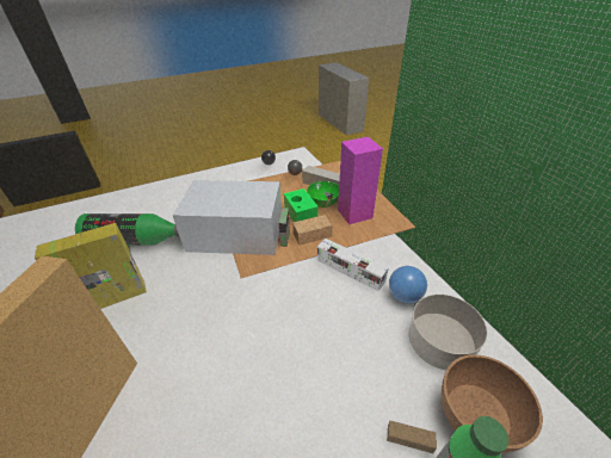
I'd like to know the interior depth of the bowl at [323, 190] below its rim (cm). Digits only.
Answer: 3.1
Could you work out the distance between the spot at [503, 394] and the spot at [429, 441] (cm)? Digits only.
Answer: 13.3
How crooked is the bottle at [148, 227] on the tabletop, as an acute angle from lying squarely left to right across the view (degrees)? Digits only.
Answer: 2
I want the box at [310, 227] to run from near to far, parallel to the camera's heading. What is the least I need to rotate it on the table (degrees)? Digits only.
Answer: 71
